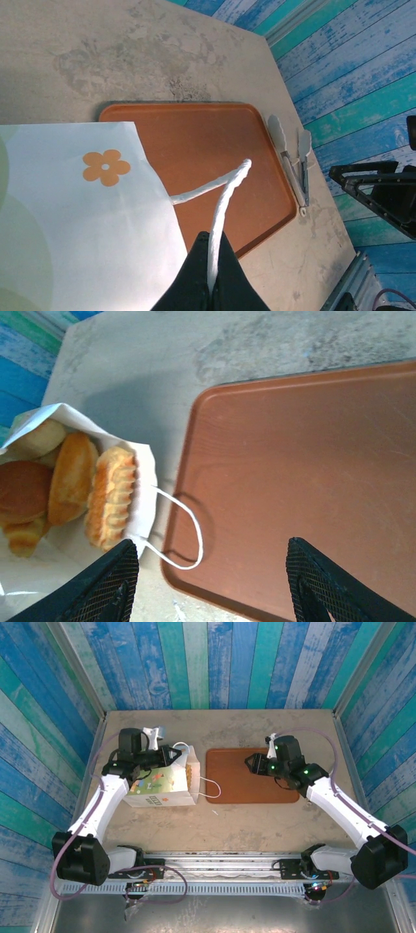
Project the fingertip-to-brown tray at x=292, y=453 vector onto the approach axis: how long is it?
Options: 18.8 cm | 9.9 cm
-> 18.8 cm
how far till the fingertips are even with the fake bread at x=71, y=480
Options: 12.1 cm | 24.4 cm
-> 24.4 cm
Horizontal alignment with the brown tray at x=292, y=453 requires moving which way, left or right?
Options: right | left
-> right
